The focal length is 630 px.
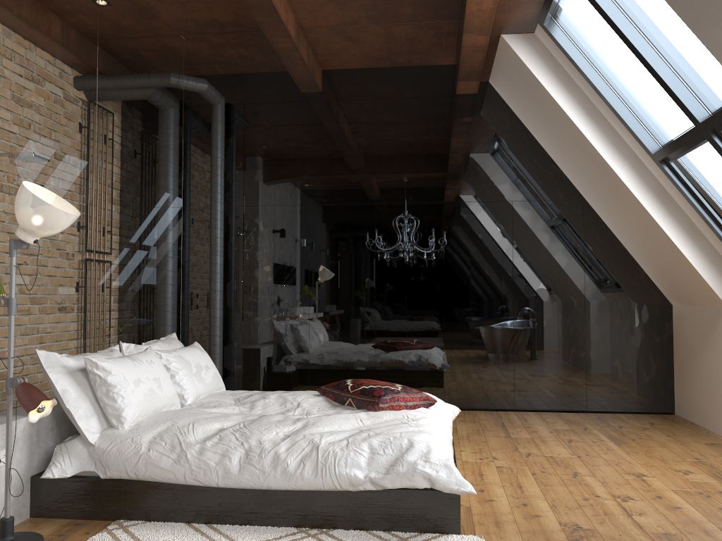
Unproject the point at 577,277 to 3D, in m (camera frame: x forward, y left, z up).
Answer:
(5.92, -2.05, -0.06)

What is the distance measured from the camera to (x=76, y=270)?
3837mm

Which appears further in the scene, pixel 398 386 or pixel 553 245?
pixel 553 245

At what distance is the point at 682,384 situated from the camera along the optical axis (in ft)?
18.4

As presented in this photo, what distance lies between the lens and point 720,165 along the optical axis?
4.05m

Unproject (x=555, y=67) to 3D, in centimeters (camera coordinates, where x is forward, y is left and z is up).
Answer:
(494, -154, 160)

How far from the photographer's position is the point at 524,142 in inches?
237

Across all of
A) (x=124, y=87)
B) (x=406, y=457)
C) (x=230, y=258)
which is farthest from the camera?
(x=230, y=258)

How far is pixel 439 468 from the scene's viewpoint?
281cm

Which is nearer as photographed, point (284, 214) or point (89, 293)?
point (89, 293)

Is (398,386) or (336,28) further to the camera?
(336,28)

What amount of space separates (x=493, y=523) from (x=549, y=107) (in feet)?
11.4

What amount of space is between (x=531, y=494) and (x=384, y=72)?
4.30 meters

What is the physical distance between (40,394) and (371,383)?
196cm

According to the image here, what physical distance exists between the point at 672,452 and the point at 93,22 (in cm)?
483

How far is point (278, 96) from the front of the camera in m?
6.33

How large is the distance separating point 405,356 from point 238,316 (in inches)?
67.6

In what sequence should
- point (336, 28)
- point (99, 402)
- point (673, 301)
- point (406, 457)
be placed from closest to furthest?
point (406, 457) → point (99, 402) → point (336, 28) → point (673, 301)

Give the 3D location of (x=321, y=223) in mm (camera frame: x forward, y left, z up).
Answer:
(6224, 390, 467)

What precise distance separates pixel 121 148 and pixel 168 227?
36.4 inches

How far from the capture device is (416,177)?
613 cm

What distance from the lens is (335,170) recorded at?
20.4 ft

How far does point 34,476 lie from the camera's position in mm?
3064
